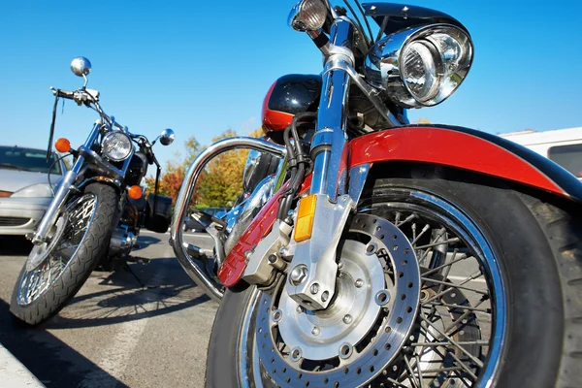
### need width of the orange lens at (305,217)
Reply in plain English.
Best guess: 0.03 m.

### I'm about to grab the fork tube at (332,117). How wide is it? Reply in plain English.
Around 0.06 m across.

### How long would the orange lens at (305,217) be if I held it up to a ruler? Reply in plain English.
0.10 m.

